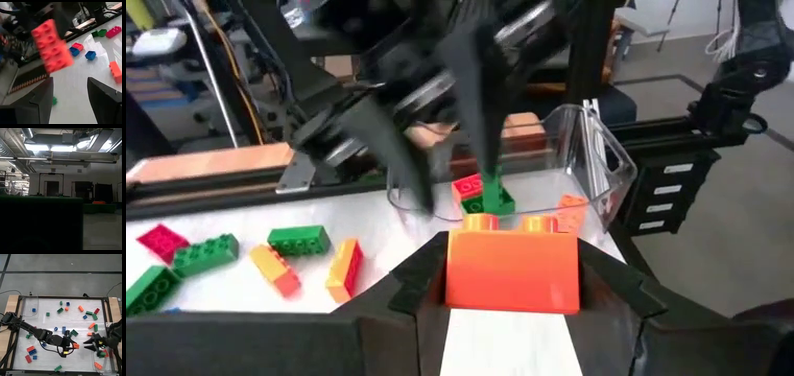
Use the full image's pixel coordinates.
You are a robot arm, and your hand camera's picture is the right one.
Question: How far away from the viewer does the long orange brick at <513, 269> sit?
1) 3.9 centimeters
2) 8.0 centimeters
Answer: 2

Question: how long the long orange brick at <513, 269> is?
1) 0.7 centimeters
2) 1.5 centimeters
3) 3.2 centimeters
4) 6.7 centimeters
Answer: 3

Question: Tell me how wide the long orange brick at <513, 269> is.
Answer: 1.9 centimeters

